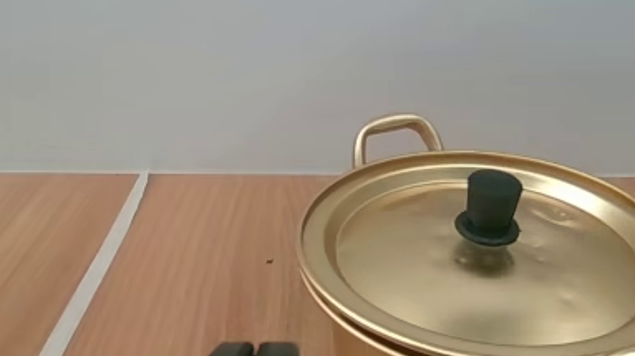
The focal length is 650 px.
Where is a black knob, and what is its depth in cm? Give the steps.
Position in the image: (489, 206)
Endpoints: (486, 246), (489, 170)
Span in pixels = sqrt((489 - 486)^2 + (246 - 170)^2) = 76 px
Physical span ≈ 3.3 cm
Depth = focal length * physical span / span in pixels = 650 * 3.3 / 76 = 28.2 cm
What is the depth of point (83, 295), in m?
0.373
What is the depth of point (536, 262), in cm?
26.8
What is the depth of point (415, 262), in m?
0.273
